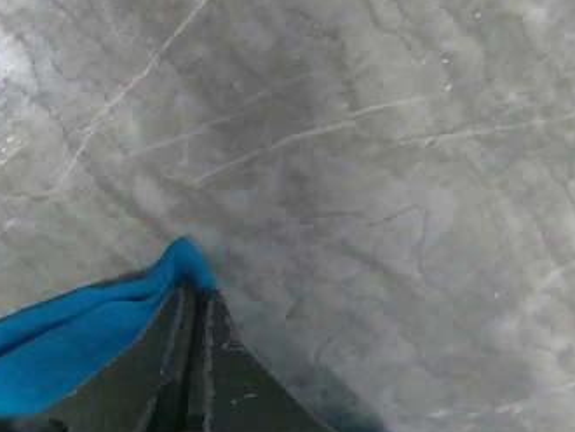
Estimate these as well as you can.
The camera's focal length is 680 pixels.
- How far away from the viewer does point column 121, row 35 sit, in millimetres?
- 126 mm.
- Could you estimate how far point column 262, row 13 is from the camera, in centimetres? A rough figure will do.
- 13 cm.
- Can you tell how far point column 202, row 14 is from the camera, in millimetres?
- 128 mm.
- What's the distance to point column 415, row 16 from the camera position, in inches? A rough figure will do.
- 5 in.
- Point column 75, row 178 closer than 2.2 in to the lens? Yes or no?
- No.
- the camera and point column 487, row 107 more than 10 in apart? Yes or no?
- No.
